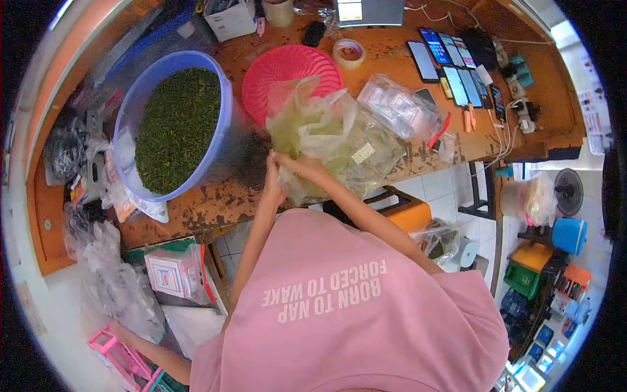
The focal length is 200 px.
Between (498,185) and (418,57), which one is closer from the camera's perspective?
(418,57)

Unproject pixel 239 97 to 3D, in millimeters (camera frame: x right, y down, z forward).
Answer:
(-202, -273, 501)

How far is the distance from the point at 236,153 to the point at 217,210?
6.64 inches

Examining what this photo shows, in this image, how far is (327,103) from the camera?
0.479m

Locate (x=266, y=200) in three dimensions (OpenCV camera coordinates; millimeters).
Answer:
(-86, 13, 393)

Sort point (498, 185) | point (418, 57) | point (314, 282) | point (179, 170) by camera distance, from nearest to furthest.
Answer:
1. point (314, 282)
2. point (179, 170)
3. point (418, 57)
4. point (498, 185)

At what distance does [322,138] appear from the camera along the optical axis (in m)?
0.404

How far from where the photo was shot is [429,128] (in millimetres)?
499

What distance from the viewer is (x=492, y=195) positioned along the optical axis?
0.930 metres

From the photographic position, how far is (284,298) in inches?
7.69

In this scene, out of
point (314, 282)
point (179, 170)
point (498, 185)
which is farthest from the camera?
point (498, 185)

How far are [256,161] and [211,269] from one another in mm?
374

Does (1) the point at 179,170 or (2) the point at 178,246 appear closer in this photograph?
(1) the point at 179,170

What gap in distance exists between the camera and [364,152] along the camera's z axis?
0.517 metres

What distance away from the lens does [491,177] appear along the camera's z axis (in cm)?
91.2

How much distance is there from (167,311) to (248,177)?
23.97 inches

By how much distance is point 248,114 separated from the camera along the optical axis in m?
0.504

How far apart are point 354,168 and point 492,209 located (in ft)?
4.070

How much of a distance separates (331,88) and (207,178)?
1.410 ft

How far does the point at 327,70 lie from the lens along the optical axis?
1.643 ft

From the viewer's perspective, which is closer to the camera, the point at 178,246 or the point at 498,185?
the point at 178,246

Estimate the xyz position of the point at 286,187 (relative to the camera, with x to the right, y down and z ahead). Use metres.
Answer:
(-0.049, -0.013, 0.411)

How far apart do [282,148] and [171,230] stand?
1.492 feet
